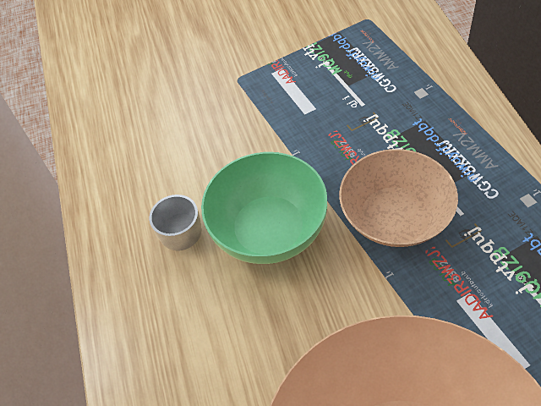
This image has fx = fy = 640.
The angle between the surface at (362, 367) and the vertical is 45°.
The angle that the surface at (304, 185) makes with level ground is 56°.
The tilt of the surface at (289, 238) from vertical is 90°.
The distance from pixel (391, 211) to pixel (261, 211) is 138 mm.
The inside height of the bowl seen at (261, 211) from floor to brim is 44 mm.
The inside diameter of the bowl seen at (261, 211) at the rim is 123 mm.
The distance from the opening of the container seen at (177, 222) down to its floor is 30 mm.
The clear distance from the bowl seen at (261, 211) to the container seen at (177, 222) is 7 mm.
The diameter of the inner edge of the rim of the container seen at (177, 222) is 46 mm.
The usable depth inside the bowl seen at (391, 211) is 36 mm.
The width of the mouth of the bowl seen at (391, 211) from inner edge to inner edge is 112 mm.
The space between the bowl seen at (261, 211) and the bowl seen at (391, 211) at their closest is 12 mm.
